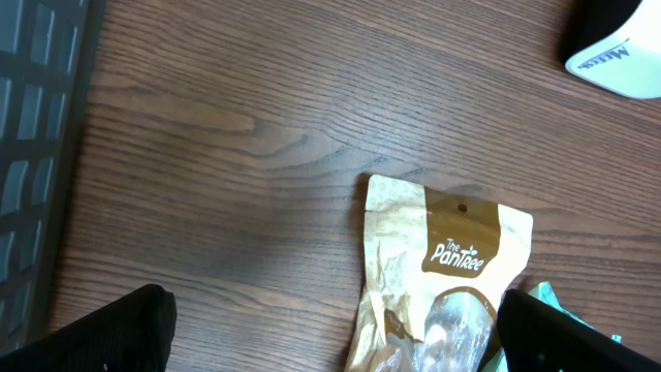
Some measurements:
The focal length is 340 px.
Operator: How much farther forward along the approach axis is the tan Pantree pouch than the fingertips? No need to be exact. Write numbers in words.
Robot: Twelve centimetres
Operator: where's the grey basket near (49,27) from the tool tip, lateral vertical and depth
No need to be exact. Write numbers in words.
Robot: Left thirteen centimetres, then up seven centimetres, then forward ten centimetres
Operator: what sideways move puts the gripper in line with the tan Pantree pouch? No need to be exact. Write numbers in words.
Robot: Right eight centimetres
